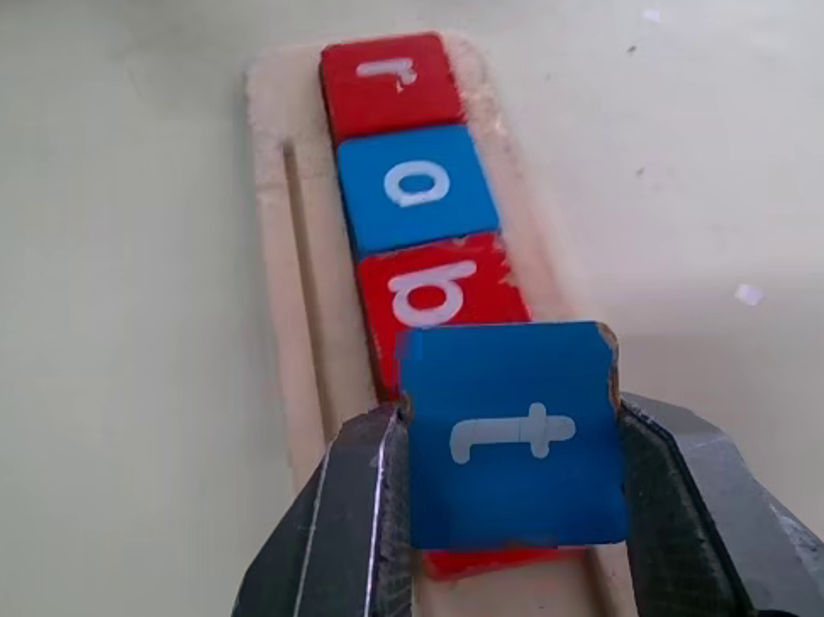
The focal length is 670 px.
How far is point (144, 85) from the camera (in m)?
0.173
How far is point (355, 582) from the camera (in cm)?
6.3
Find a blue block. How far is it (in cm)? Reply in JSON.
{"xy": [412, 183], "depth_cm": 15.1}
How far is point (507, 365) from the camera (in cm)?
9.8
